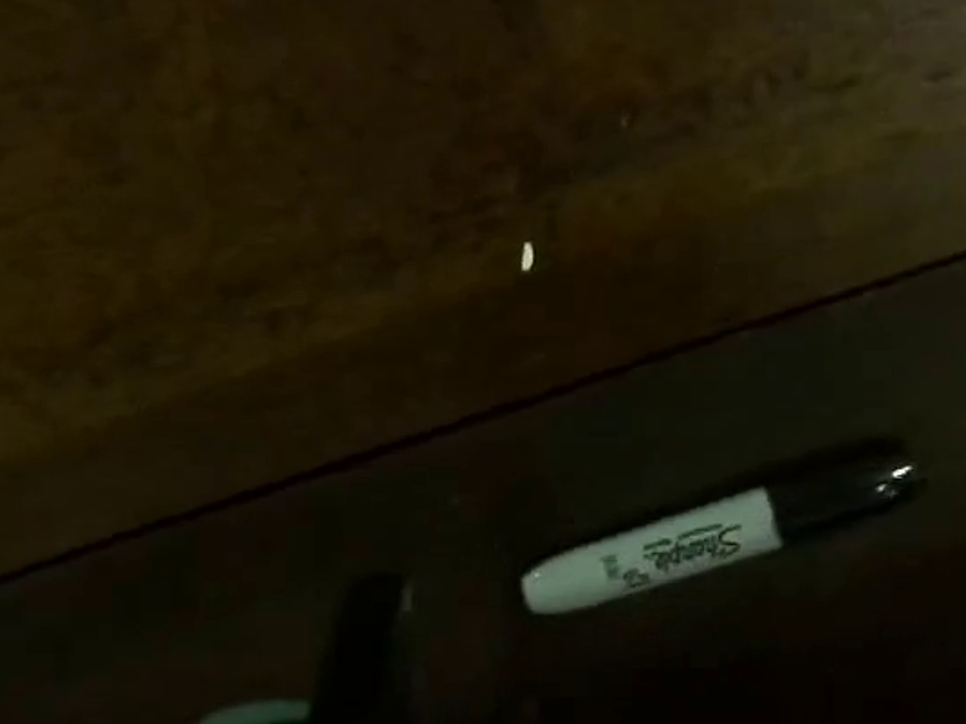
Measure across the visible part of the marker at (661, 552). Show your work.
True span: about 14.0 cm
Edges: (524, 598), (915, 469)
Span in the image = sqrt((915 - 524)^2 + (598 - 469)^2) = 412 px
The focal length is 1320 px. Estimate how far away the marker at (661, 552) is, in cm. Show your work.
Depth = focal length * true span / span in the image = 1320 * 14.0 / 412 = 44.9 cm
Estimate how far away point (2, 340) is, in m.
0.437
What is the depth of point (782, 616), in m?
0.466
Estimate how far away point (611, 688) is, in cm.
47.3
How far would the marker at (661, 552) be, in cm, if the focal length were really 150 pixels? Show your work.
Depth = focal length * true span / span in the image = 150 * 14.0 / 412 = 5.1 cm
